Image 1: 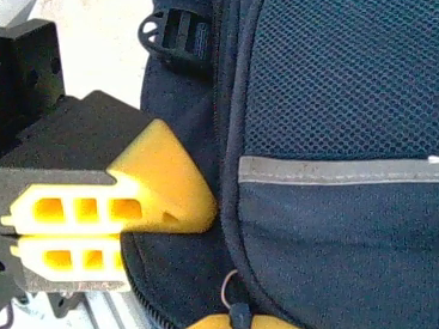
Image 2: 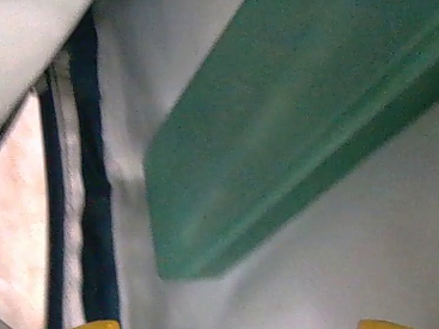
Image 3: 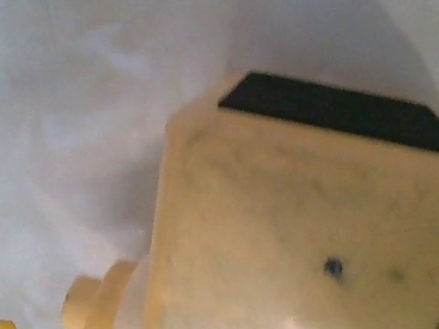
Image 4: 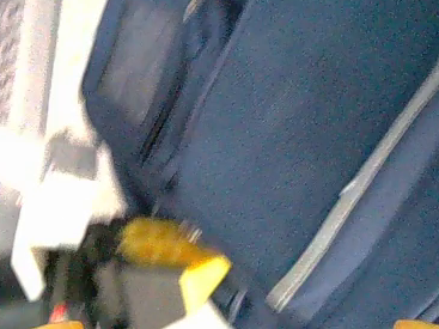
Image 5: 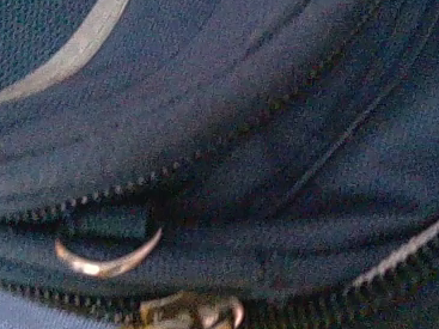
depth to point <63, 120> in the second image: 23 centimeters
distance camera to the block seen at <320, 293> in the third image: 7 centimeters
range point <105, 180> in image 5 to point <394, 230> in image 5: 5 centimeters
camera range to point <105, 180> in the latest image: 8 centimeters
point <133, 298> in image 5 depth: 8 centimeters
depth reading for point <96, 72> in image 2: 24 centimeters
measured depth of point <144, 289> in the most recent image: 8 centimeters
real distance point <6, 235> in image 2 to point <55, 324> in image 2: 29 centimeters
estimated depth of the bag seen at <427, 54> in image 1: 13 centimeters
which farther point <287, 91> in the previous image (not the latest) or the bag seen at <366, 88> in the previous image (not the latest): Point <287, 91> in the previous image (not the latest)
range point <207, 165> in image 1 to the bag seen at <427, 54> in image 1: 8 centimeters
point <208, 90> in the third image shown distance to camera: 11 centimeters
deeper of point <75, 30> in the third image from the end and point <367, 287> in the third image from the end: Point <75, 30> in the third image from the end
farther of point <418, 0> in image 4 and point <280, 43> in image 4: Point <280, 43> in image 4
